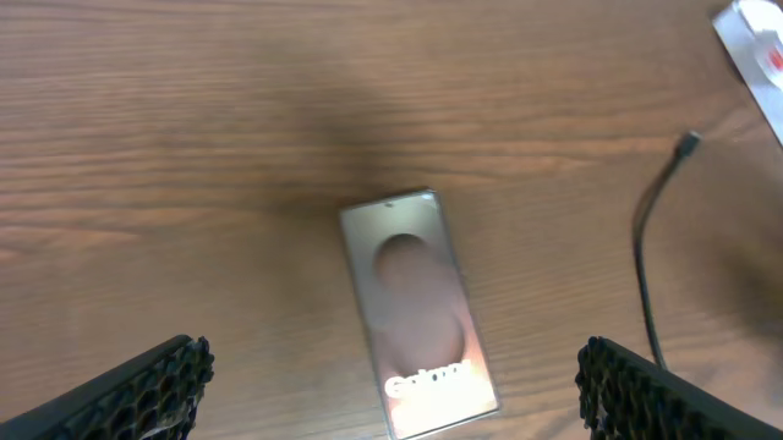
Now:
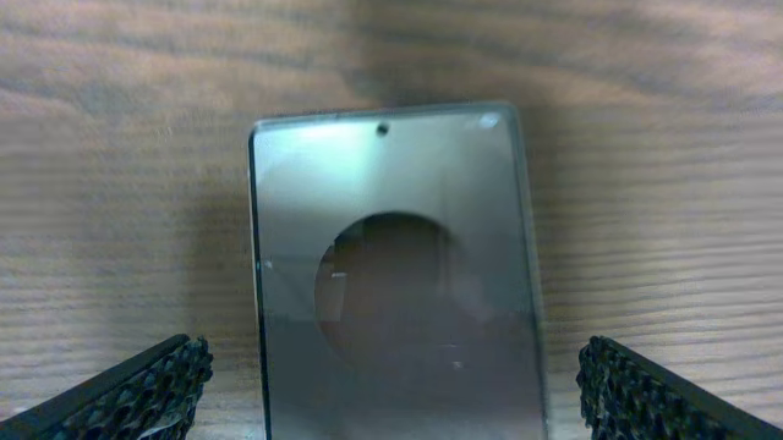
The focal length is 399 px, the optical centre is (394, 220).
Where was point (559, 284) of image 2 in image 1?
[466, 255]
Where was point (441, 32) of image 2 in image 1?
[403, 165]
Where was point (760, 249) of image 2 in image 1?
[541, 231]
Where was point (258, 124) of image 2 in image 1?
[338, 210]
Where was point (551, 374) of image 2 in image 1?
[469, 290]
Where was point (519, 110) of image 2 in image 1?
[438, 191]
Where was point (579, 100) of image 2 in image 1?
[461, 184]
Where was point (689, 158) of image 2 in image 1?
[507, 200]
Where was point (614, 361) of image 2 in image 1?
on the gripper
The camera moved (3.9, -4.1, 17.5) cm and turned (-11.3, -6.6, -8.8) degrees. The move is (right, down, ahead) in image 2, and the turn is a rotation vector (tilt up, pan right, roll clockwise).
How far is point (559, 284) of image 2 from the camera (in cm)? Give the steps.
Same point in image 1: (466, 255)
Lens distortion: small
Without the rotation = (466, 255) rotated by (11.3, 6.6, 8.8) degrees = (514, 191)
Disparity in y = 191 - 284 = -93 px
Pixels from centre = 191 - 220 = -29 px
Depth = (focal length * move down - pixels from centre * move ahead) / disparity = (399 * (-4.1) - (-29) * 17.5) / (-93) = (-1635.9 - (-507.5)) / (-93) = -1128.4 / (-93) = 12.1 cm
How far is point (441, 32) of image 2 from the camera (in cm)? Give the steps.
Same point in image 1: (403, 165)
Lens distortion: small
Without the rotation = (403, 165) rotated by (11.3, 6.6, 8.8) degrees = (466, 86)
Disparity in y = 86 - 32 = 54 px
Pixels from centre = 86 - 220 = -134 px
Depth = (focal length * move down - pixels from centre * move ahead) / disparity = (399 * (-4.1) - (-134) * 17.5) / 54 = (-1635.9 - (-2345)) / 54 = 709.1 / 54 = 13.1 cm
